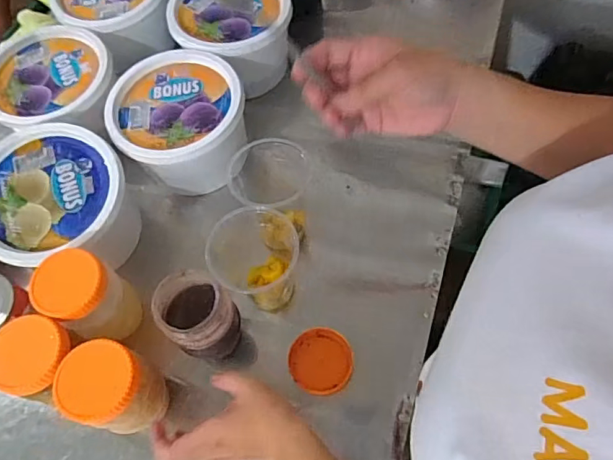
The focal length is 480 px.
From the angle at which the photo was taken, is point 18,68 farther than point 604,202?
Yes

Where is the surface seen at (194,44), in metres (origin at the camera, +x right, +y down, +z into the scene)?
(-0.154, -0.254, 0.654)

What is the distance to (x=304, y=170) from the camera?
68.7 cm

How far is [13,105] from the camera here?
0.640m

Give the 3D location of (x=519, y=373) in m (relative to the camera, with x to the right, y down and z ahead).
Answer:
(0.108, 0.073, 0.242)

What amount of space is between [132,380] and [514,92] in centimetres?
41.1

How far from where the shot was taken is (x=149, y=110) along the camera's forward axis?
2.018 feet

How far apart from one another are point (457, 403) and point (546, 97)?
10.47 inches

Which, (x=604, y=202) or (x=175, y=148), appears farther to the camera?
(x=175, y=148)

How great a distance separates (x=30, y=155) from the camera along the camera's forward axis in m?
0.574

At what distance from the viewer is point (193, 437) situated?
1.411ft

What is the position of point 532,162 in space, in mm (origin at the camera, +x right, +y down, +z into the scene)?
(197, -59, 415)

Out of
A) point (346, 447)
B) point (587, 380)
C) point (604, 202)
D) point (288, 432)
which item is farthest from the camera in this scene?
point (346, 447)

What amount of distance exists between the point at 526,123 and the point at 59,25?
66.5 centimetres

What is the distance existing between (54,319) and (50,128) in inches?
9.91

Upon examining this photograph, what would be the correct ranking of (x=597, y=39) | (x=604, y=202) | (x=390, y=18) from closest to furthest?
(x=604, y=202)
(x=390, y=18)
(x=597, y=39)

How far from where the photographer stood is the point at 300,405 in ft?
1.799

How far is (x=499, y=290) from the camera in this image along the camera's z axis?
0.285 meters

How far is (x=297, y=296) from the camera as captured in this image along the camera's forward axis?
63.0 cm

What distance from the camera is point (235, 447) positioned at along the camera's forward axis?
1.425 ft

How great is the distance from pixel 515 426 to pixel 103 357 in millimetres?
354

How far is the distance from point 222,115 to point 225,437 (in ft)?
1.221
